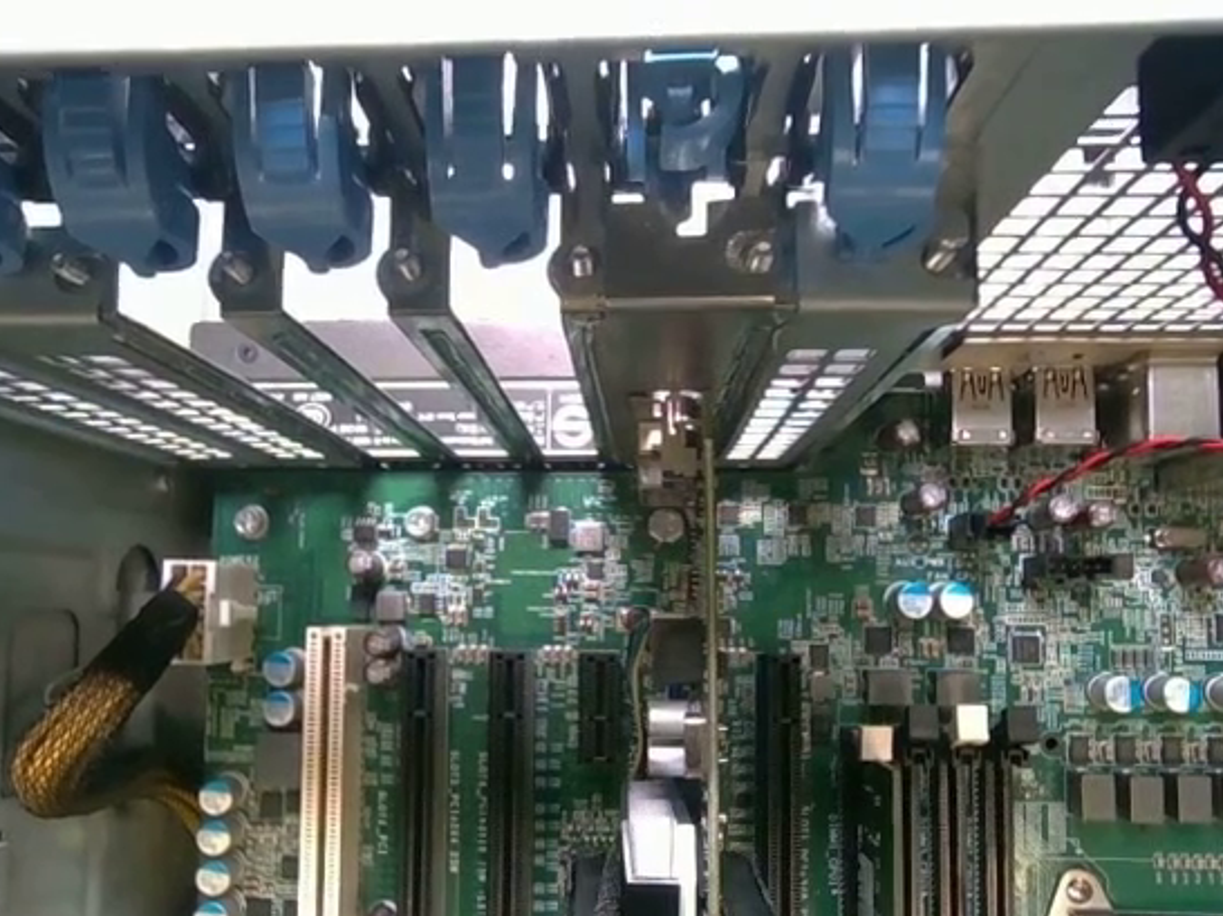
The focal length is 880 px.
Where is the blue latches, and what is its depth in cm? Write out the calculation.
Pixel: (484, 133)
Edge pixels: (429, 166), (543, 154)
Span in the image = √((543 − 429)² + (166 − 154)²) = 115 px
Actual span ≈ 1.2 cm
Depth = focal length × actual span / span in the image = 880 × 1.2 / 115 = 9.2 cm
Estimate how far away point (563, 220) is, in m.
0.101
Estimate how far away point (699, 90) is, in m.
0.089
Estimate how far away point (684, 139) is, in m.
0.093
